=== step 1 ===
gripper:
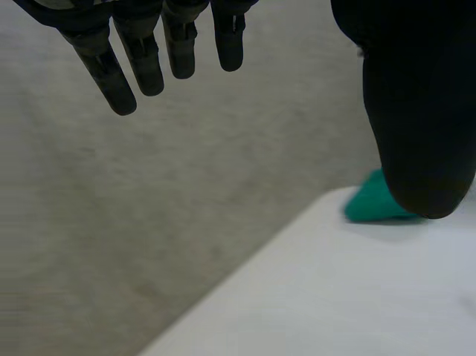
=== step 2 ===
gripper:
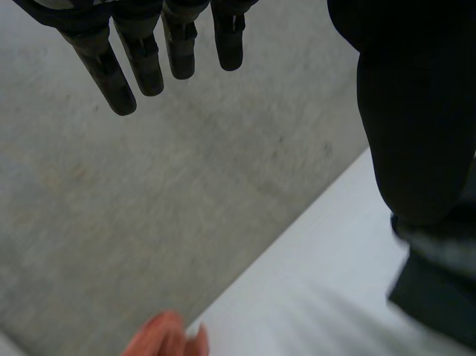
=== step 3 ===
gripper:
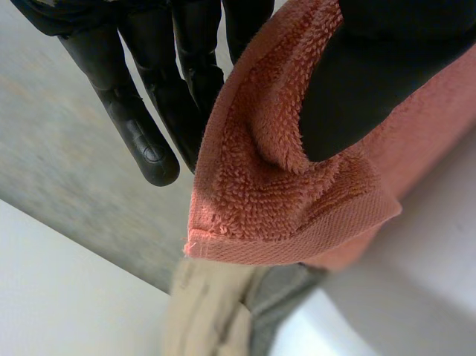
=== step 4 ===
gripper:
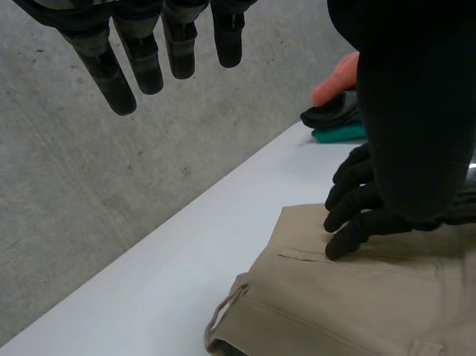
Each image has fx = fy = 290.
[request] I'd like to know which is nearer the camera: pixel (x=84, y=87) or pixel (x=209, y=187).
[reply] pixel (x=84, y=87)
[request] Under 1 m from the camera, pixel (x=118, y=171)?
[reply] yep
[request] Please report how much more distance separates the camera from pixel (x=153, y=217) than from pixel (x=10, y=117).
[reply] around 0.161 m
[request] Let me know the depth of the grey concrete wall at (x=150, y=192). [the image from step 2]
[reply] around 0.641 m
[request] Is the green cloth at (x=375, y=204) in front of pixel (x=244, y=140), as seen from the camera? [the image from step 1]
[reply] yep
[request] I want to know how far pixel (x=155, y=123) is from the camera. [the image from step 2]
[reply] around 0.647 m
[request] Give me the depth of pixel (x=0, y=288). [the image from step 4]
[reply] around 0.519 m
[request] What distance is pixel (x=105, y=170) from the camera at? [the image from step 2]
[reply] around 0.624 m
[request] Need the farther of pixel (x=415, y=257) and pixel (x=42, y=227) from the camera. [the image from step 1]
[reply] pixel (x=42, y=227)
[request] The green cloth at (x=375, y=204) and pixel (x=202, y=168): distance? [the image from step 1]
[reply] around 0.409 m
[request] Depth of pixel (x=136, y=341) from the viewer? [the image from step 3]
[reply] around 0.565 m
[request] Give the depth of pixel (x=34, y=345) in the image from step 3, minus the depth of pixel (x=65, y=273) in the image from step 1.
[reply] -0.101 m
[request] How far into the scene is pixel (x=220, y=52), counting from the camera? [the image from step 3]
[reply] around 0.702 m
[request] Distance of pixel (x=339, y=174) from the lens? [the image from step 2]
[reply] around 0.730 m
